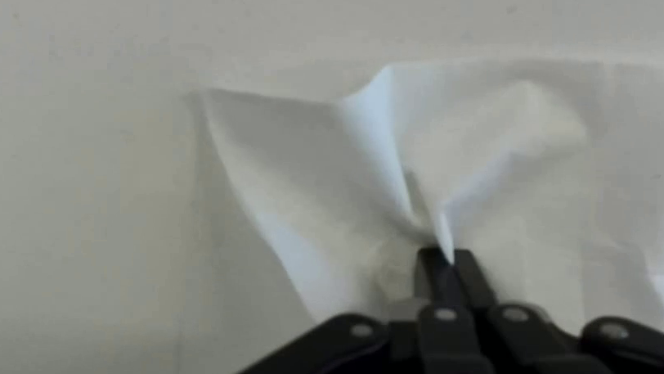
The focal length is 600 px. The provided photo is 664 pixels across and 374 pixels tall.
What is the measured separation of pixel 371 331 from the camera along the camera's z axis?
4.66 inches

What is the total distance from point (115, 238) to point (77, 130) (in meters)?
0.030

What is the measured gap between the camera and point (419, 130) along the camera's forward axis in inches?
6.32

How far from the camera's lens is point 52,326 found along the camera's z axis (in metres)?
0.166

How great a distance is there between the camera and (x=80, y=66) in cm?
15.3

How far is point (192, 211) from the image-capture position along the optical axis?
162mm

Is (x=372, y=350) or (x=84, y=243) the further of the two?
(x=84, y=243)

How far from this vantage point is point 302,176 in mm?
161

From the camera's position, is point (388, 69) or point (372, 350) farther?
point (388, 69)

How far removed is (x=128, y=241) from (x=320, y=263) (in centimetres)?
5.2

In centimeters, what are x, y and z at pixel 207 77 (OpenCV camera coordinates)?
(-3.2, -2.8, 15.5)

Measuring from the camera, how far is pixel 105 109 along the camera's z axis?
155 mm

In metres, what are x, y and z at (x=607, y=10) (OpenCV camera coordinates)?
(0.071, -0.046, 0.158)

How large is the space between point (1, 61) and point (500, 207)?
13.4 cm

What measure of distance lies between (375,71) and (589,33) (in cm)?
5.7

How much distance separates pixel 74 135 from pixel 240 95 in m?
0.044

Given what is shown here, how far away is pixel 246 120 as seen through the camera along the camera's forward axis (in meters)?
0.157

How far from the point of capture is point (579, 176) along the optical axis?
166 mm

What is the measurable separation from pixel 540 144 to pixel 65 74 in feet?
0.409

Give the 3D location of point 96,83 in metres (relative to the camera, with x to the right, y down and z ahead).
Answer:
(-0.060, -0.026, 0.154)
